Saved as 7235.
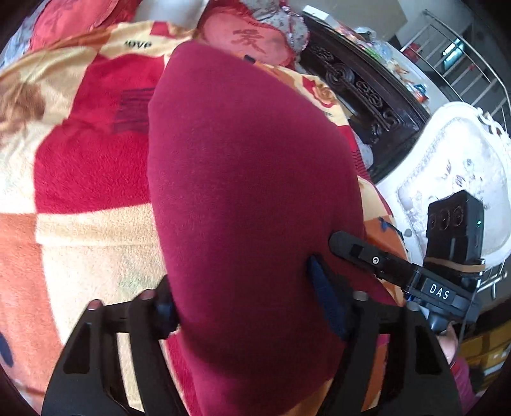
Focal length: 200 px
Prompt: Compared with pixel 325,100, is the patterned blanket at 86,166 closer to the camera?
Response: Yes

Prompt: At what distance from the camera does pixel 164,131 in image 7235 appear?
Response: About 0.093m

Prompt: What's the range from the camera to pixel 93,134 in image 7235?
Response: About 0.097m

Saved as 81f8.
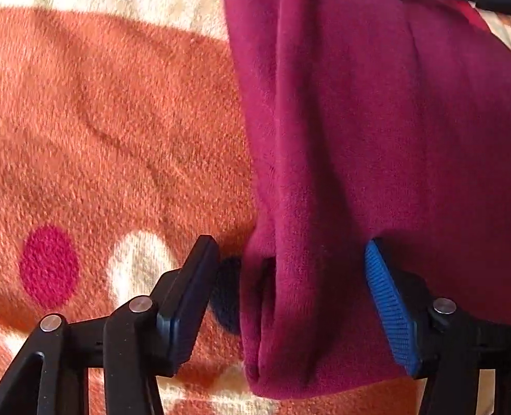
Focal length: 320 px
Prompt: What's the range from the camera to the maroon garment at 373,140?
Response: About 0.123m

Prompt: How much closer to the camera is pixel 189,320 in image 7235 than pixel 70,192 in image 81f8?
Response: 0.039m

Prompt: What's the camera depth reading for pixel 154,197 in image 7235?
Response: About 0.092m

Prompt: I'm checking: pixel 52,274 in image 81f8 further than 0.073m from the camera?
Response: Yes

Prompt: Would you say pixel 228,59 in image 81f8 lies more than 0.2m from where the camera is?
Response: No

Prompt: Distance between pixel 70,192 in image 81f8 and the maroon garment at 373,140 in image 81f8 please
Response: About 0.128m

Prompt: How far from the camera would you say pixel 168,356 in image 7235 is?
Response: About 0.090m

